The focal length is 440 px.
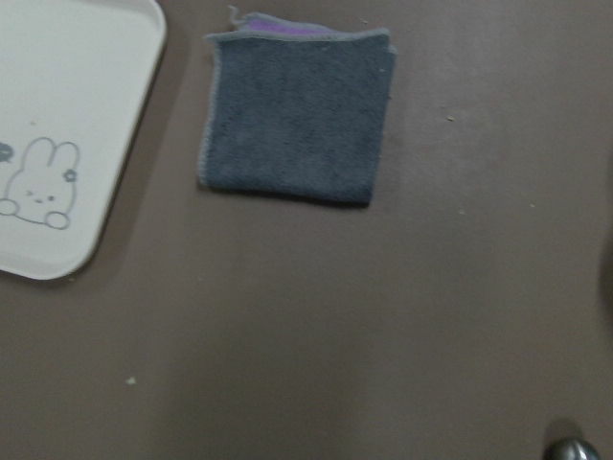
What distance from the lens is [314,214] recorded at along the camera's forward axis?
307 millimetres

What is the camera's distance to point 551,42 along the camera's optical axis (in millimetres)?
315

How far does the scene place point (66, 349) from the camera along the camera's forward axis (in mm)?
304

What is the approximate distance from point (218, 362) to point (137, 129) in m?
0.177

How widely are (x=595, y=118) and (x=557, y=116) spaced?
2.5 centimetres

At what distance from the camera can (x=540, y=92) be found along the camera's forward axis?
12.18 inches

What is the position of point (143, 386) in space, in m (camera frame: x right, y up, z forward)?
(-0.110, -0.106, 0.297)

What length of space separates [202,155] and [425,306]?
7.12 inches

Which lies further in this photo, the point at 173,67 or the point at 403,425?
the point at 173,67

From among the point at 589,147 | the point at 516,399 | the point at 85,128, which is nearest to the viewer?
the point at 516,399

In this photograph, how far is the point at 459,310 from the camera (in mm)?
291

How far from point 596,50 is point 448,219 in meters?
0.162

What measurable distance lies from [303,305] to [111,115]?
0.646 feet

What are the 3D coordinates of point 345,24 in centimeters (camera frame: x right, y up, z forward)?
(2.8, 15.1, 32.6)

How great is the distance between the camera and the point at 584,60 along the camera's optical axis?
311mm

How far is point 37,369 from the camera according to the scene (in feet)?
0.994

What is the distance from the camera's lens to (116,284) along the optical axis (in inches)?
12.14

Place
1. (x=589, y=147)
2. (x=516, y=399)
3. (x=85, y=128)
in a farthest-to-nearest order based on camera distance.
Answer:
(x=85, y=128) → (x=589, y=147) → (x=516, y=399)

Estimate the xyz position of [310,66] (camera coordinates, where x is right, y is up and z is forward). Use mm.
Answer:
(2, 115, 313)

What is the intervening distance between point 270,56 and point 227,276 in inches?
6.26

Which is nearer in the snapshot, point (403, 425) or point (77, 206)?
point (403, 425)

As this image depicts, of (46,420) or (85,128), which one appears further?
(85,128)

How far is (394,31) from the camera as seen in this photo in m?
0.324
